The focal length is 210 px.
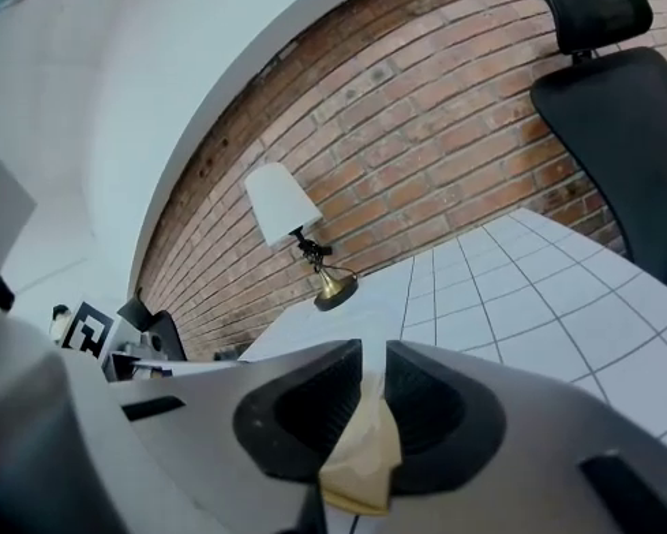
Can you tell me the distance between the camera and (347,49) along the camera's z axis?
367 millimetres

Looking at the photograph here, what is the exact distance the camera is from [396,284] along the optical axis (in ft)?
1.419

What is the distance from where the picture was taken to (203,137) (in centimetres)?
67.1

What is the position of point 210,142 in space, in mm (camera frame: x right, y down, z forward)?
(-486, -450, 668)

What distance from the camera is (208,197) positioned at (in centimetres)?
78.4

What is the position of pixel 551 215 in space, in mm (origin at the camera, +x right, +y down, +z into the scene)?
(539, -116, 330)

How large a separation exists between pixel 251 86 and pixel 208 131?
22.1 centimetres

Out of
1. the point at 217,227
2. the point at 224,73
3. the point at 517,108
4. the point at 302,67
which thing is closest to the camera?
the point at 517,108

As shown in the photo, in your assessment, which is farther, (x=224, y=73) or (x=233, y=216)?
(x=233, y=216)

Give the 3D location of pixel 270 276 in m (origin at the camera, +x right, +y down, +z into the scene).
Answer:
(-0.241, 0.038, 0.802)

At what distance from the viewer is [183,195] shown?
2.822 ft

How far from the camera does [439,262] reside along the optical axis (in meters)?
0.390

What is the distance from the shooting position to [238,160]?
2.124 ft

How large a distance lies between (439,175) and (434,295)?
304mm

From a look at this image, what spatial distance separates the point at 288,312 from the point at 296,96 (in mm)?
683

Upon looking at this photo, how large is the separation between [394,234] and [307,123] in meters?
0.397

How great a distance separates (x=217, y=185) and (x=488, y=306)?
2.970 ft

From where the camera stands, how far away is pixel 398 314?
328 mm

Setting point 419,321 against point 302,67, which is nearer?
point 419,321

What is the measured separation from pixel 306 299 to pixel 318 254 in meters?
0.247

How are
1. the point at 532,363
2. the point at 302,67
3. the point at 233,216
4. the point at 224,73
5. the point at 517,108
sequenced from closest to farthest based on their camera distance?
the point at 532,363 < the point at 517,108 < the point at 224,73 < the point at 302,67 < the point at 233,216

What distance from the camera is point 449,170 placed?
40.6cm

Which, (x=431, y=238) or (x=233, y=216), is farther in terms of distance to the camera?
(x=233, y=216)
